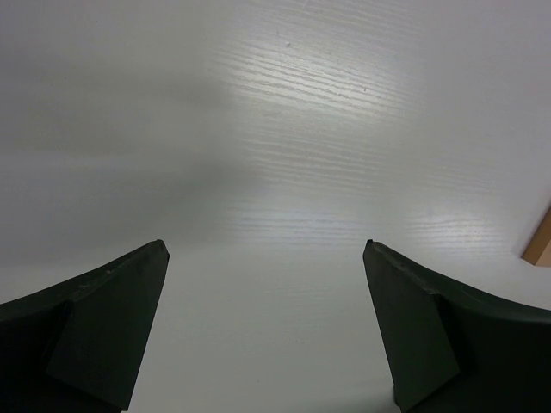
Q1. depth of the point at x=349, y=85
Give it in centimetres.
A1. The point at x=349, y=85 sits about 20.9cm away.

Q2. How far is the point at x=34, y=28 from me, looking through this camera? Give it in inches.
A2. Depth: 6.1in.

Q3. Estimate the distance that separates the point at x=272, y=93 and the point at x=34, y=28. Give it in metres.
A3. About 0.118m apart.

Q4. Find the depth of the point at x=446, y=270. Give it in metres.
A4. Somewhere near 0.306m.

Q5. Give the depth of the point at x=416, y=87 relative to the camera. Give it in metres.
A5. The depth is 0.223m.

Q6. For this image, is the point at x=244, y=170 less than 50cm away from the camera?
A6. Yes

